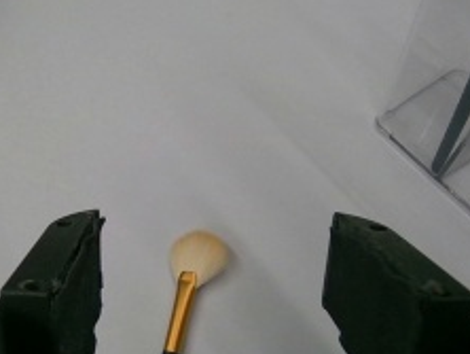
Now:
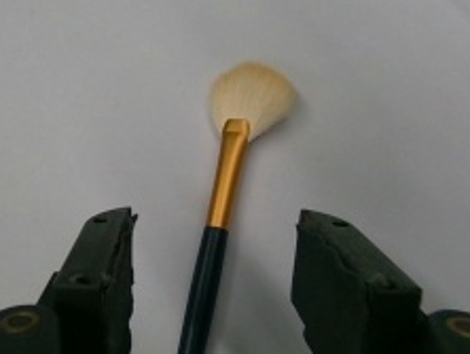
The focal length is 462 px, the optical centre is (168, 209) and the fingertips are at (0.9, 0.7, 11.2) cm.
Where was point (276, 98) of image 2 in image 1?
[216, 256]
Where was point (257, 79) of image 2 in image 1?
[203, 242]
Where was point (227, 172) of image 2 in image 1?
[180, 311]
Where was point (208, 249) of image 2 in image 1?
out of view
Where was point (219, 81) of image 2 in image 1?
[177, 243]
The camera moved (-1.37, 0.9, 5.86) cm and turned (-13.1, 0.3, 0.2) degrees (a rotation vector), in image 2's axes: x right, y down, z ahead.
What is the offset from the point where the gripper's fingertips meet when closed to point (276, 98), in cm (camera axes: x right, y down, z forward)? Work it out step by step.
Same point in image 1: (216, 256)
Lens distortion: small
Corrected for the turn = (216, 256) rotated by (13.1, -0.3, -0.2) degrees = (214, 150)
Shift in x = 214 - 276 = -62 px
Pixels from centre = 214 - 168 = 46 px
Depth = (focal length * move right - pixels from centre * move ahead) / shift = (462 * (-1.37) - 46 * 5.86) / (-62) = (-632.94 - 269.56) / (-62) = -902.5 / (-62) = 14.6 cm
Right of the camera = (x - centre x) * depth / focal length = (276 - 168) * 14.6 / 462 = 3.4 cm
Down from the camera = (y - centre y) * depth / focal length = (98 - 209) * 14.6 / 462 = -3.5 cm
From the fingertips = (right, down, depth) - fingertips = (3.4, -3.5, 14.6) - (0.9, 0.7, 11.2) = (2.5, -4.2, 3.4) cm
Would closing now pinch that exact spot? no
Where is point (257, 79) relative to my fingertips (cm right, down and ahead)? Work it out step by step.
Same point in image 1: (203, 242)
Lens distortion: small
Corrected for the turn = (203, 242) rotated by (13.1, -0.3, -0.2) degrees = (201, 136)
Shift in y = 136 - 79 = 57 px
Pixels from centre = 136 - 209 = -73 px
Depth = (focal length * move down - pixels from centre * move ahead) / shift = (462 * 0.9 - (-73) * 5.86) / 57 = (415.8 - (-427.78)) / 57 = 843.58 / 57 = 14.8 cm
Right of the camera = (x - centre x) * depth / focal length = (257 - 168) * 14.8 / 462 = 2.9 cm
Down from the camera = (y - centre y) * depth / focal length = (79 - 209) * 14.8 / 462 = -4.2 cm
From the fingertips = (right, down, depth) - fingertips = (2.9, -4.2, 14.8) - (0.9, 0.7, 11.2) = (2.0, -4.9, 3.6) cm
Would closing now pinch that exact spot? no
